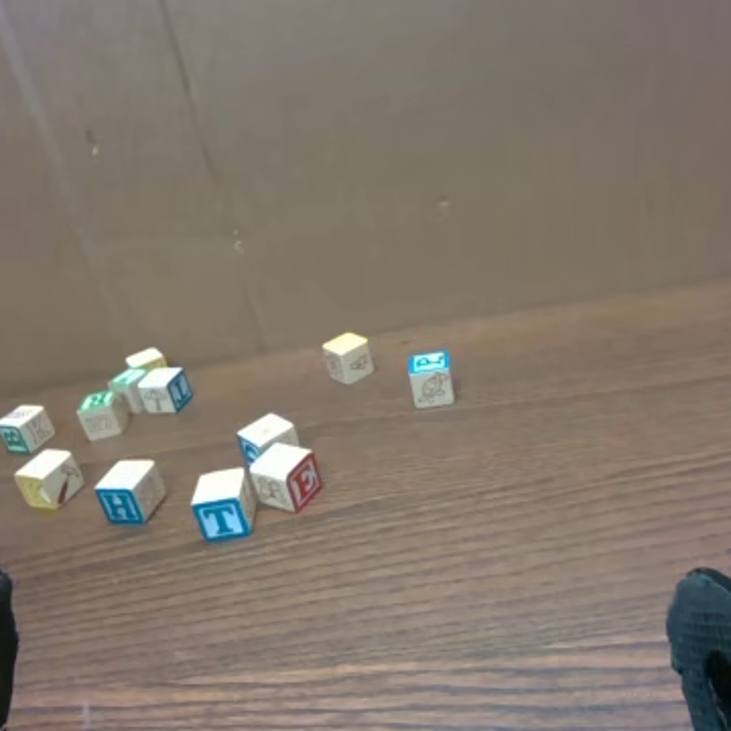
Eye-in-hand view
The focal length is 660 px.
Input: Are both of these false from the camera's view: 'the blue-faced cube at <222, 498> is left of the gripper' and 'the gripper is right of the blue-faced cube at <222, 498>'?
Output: no
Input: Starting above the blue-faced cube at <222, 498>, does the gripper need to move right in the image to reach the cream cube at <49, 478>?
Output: no
